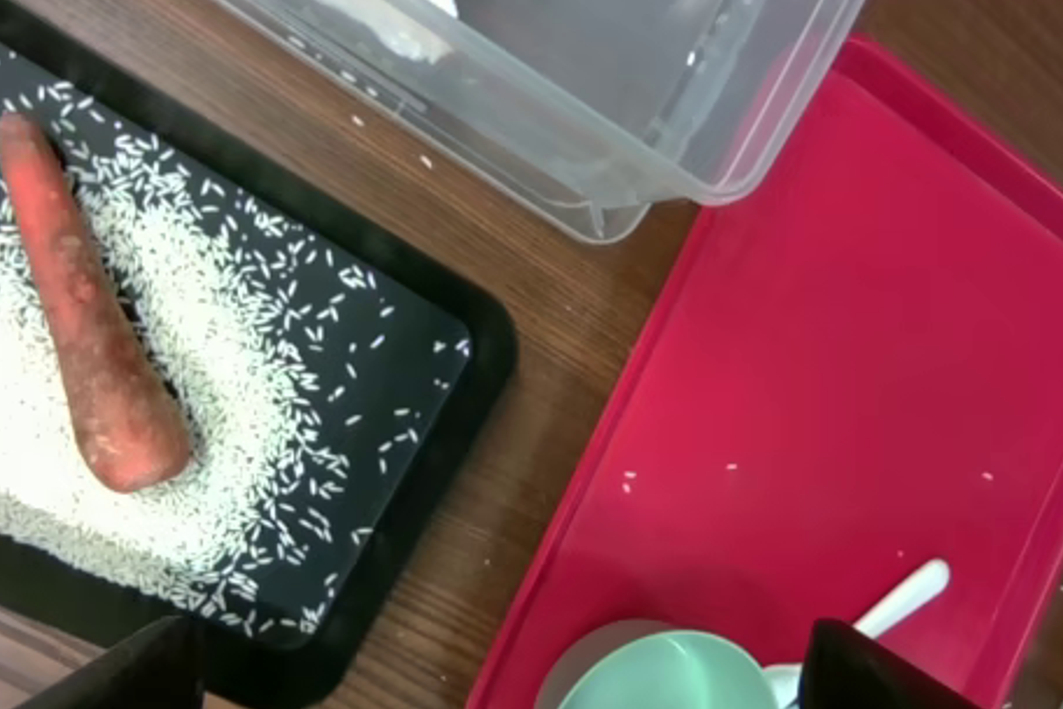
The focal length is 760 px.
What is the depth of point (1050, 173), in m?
0.428
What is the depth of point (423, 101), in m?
0.314
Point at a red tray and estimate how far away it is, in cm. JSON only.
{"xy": [866, 420], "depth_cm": 40.2}
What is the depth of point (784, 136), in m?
0.259
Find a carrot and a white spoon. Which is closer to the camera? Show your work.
Carrot: pixel (124, 411), depth ≈ 27.1 cm
White spoon: pixel (928, 581), depth ≈ 41.8 cm
Compare the depths: 27.1 < 41.8
Closer: carrot
